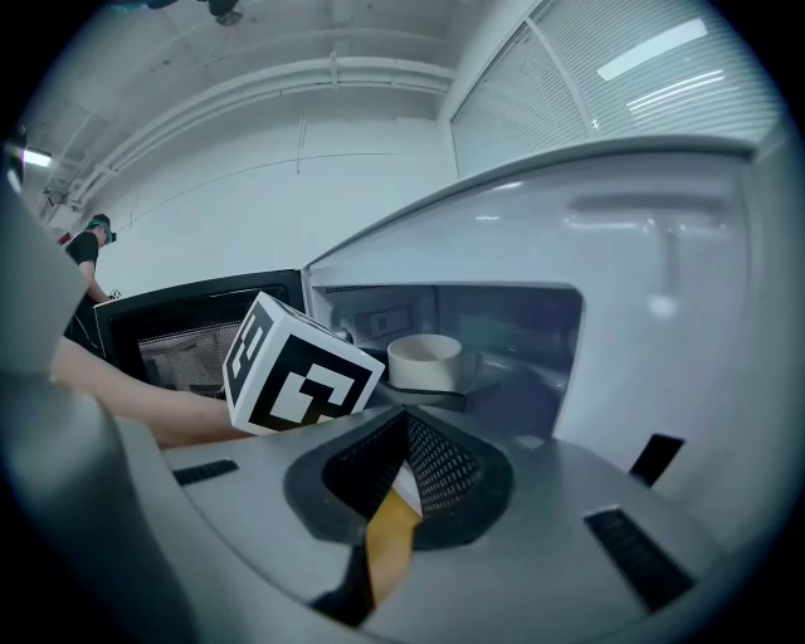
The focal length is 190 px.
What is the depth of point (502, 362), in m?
0.34
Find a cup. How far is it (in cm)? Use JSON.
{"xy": [418, 354], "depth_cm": 23.2}
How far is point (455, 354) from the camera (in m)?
0.19
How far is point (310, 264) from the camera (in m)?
0.24
